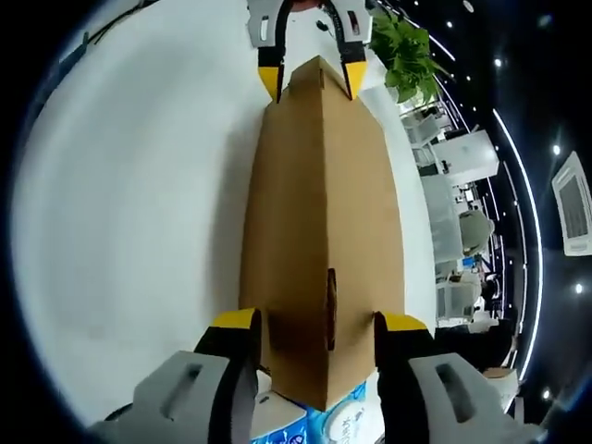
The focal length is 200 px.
Operator: Which of these two is further from the camera: the spot at (x=393, y=81), the spot at (x=301, y=142)?
Robot: The spot at (x=393, y=81).
Operator: Which of these two is further from the camera: the spot at (x=177, y=250), the spot at (x=428, y=275)?
Robot: The spot at (x=428, y=275).
Operator: Which of these two is further from the camera: the spot at (x=301, y=107), the spot at (x=228, y=149)?
Robot: The spot at (x=228, y=149).
Operator: How far is the spot at (x=168, y=221) from where the picture was taken in cm?
Robot: 13.5cm.
Operator: how far between the spot at (x=228, y=149) and the spot at (x=168, y=221)
Use cm.
Robot: 10.0cm.
Operator: distance from the spot at (x=393, y=81) to the spot at (x=177, y=250) in cm?
Robot: 67.7cm.
Operator: What's the spatial distance between the spot at (x=301, y=142) and the spot at (x=428, y=275) in cm?
Robot: 78.9cm.
